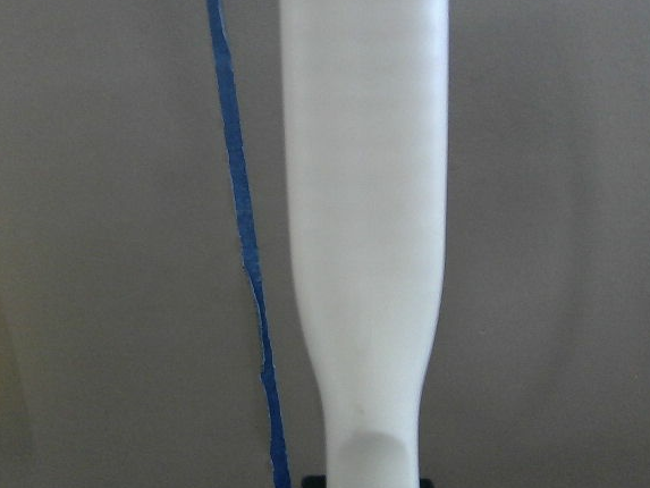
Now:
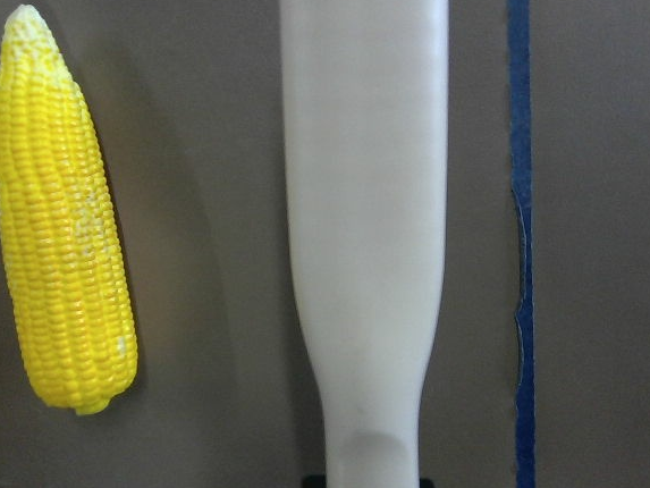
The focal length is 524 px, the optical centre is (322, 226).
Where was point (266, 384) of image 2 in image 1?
[58, 442]
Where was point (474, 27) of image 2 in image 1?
[198, 136]
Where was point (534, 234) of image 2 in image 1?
[267, 305]
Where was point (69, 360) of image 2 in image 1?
out of view
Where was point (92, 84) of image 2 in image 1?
out of view
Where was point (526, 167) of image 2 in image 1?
[253, 248]
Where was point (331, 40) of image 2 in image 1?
moved
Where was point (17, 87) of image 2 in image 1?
out of view
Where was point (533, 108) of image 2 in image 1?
[253, 199]
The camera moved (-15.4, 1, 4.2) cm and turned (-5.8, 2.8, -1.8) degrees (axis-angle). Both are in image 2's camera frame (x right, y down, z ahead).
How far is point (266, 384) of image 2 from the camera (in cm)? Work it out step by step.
Match in image 1: (58, 442)
Lens distortion: small
With the camera's turn undone = (58, 442) rotated by (5.8, -2.8, 1.8) degrees = (29, 378)
Shift in x = 29 − 266 = -237 px
Pixels from centre = 29 − 322 = -293 px
Depth = (focal length × move right − pixels from centre × move ahead) ÷ shift = (524 × (-15.4) − (-293) × 4.2) ÷ (-237) = (-8069.6 − (-1230.6)) ÷ (-237) = -6839 ÷ (-237) = 28.9 cm
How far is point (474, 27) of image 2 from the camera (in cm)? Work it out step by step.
Match in image 1: (198, 136)
Lens distortion: small
With the camera's turn undone = (198, 136) rotated by (5.8, -2.8, 1.8) degrees = (171, 74)
Shift in x = 171 − 474 = -303 px
Pixels from centre = 171 − 322 = -151 px
Depth = (focal length × move right − pixels from centre × move ahead) ÷ shift = (524 × (-15.4) − (-151) × 4.2) ÷ (-303) = (-8069.6 − (-634.2)) ÷ (-303) = -7435.4 ÷ (-303) = 24.5 cm
